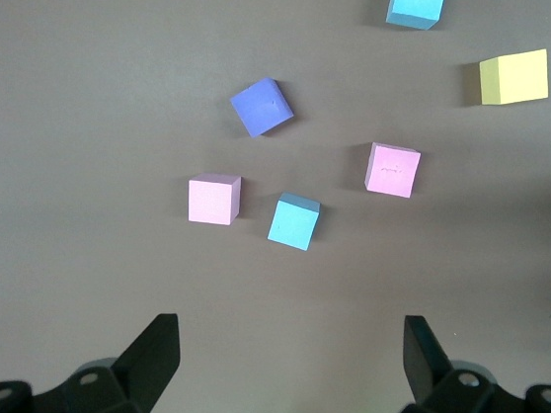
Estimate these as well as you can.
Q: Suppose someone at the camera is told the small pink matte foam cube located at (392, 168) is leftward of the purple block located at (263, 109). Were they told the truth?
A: no
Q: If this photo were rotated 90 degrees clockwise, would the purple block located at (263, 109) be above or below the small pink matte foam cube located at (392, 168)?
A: above
